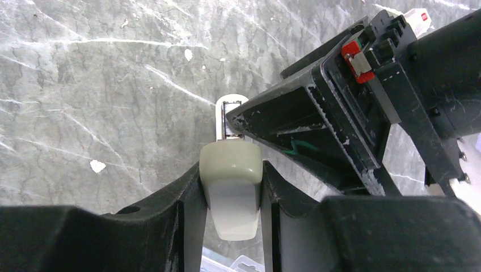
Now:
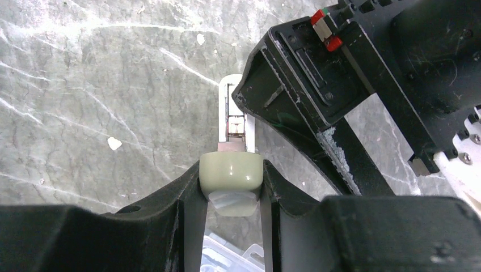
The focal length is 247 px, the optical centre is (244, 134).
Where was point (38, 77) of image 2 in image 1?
[7, 99]
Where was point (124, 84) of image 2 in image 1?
[107, 104]
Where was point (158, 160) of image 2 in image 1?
[145, 179]
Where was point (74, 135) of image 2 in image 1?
[51, 160]
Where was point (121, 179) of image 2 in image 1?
[105, 201]
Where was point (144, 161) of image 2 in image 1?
[130, 182]
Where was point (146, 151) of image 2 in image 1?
[132, 171]
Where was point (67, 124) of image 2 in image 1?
[44, 149]
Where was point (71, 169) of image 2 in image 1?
[49, 195]
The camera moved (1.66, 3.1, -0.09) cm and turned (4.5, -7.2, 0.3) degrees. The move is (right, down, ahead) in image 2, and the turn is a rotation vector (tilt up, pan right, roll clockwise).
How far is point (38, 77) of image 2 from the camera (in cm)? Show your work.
Same point in image 1: (7, 99)
Lens distortion: small
Corrected for the turn = (7, 99) rotated by (-4.5, 7.2, -0.3) degrees = (62, 122)
Shift in y = 122 - 77 = 45 px
Pixels from centre = 122 - 134 = -12 px
Depth = (focal length * move down - pixels from centre * move ahead) / shift = (247 * 3.1 - (-12) * (-0.09)) / 45 = (765.7 - 1.08) / 45 = 764.62 / 45 = 17.0 cm
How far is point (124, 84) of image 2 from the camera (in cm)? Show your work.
Same point in image 1: (107, 104)
Lens distortion: small
Corrected for the turn = (107, 104) rotated by (-4.5, 7.2, -0.3) degrees = (146, 125)
Shift in y = 125 - 84 = 41 px
Pixels from centre = 125 - 134 = -9 px
Depth = (focal length * move down - pixels from centre * move ahead) / shift = (247 * 3.1 - (-9) * (-0.09)) / 41 = (765.7 - 0.81) / 41 = 764.89 / 41 = 18.7 cm
